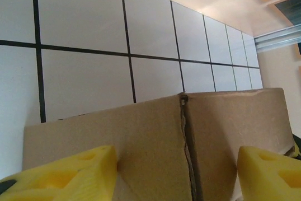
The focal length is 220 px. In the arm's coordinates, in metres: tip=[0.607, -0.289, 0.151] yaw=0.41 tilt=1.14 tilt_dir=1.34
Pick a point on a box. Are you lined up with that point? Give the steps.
Box: pixel (235, 124)
Spot straight below the gripper: (176, 155)
Gap right in the image ≈ 0.023 m
Gap up in the image ≈ 0.014 m
Image right, in the arm's axes = (cos(yaw), sin(yaw)) = (cos(0.41), sin(0.41)) = (0.917, 0.399)
Image up, in the arm's axes = (-sin(yaw), cos(yaw)) = (-0.399, 0.917)
Move = gap right × image right + gap up × image up = 0.023 × (0.917, 0.399) + 0.014 × (-0.399, 0.917) = (0.016, 0.022) m
Goal = tip + move = (0.607, -0.289) + (0.016, 0.022) = (0.623, -0.267) m
Length of the move = √(0.016² + 0.022²) = 0.027 m
Lined up (within 0.02 m)? 0.027 ≥ 0.02, so no
